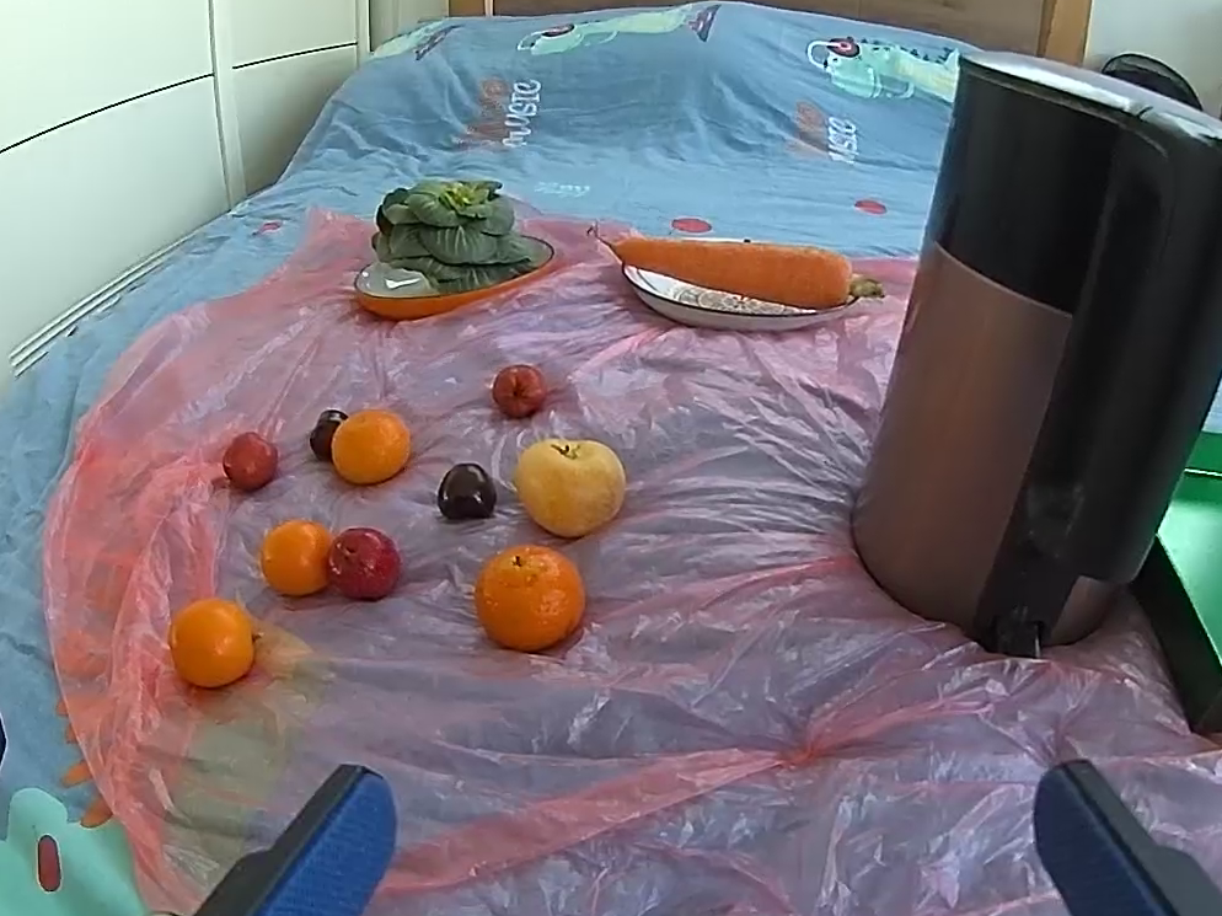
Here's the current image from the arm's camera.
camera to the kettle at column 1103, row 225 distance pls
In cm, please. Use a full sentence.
The camera is separated from the kettle at column 1103, row 225 by 20.5 centimetres.

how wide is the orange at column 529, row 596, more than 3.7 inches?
No

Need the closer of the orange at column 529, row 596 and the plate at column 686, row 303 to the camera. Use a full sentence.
The orange at column 529, row 596 and the plate at column 686, row 303 differ in depth, and the closer of them is the orange.

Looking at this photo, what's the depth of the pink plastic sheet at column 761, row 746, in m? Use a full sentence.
The estimated depth of the pink plastic sheet at column 761, row 746 from the camera is 0.269 metres.

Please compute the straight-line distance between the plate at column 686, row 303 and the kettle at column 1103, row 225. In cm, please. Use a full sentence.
The direct distance between the plate at column 686, row 303 and the kettle at column 1103, row 225 works out to 37.4 centimetres.

